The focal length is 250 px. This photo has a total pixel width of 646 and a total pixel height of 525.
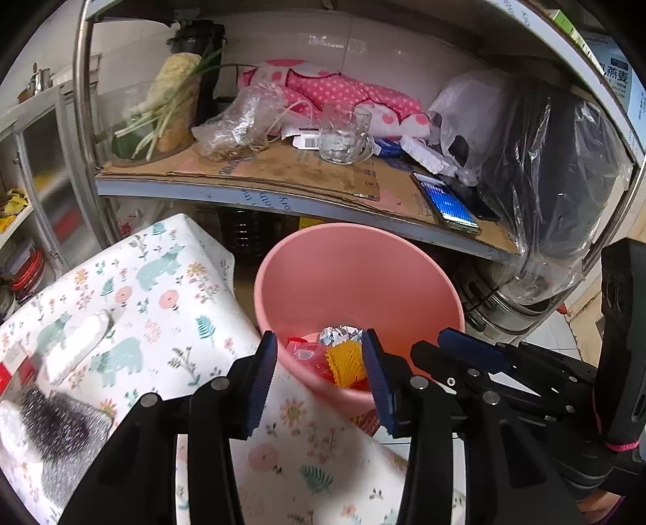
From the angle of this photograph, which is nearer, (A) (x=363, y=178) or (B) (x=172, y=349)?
(B) (x=172, y=349)

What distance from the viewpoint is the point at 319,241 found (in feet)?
1.02

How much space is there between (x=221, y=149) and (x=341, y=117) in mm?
190

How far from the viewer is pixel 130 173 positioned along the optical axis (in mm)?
312

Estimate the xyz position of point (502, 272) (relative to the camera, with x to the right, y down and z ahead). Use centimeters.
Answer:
(35.4, -0.3, 39.4)

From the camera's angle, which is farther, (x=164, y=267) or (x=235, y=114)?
(x=235, y=114)

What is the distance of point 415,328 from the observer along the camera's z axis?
1.090 feet

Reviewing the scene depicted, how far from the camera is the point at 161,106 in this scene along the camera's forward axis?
0.28 metres

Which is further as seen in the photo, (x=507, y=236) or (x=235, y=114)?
(x=507, y=236)

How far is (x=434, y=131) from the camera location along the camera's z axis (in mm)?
468

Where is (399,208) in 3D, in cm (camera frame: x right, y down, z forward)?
(11.1, -9.3, 33.5)

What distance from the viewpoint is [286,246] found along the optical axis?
0.917 ft

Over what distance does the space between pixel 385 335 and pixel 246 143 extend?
0.39 meters

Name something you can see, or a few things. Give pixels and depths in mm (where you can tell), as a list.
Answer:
- pink bin (355, 267): 352 mm
- white wrapper (77, 347)
- glass mug (343, 137)
- phone (446, 202): 350 mm
- floral-cloth table (133, 307): 200 mm
- red wrapper (307, 355): 371 mm

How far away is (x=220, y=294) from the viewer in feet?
0.74

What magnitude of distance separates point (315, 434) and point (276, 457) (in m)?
0.03

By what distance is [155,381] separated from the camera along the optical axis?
16.0cm

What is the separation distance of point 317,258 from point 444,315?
6.91 inches
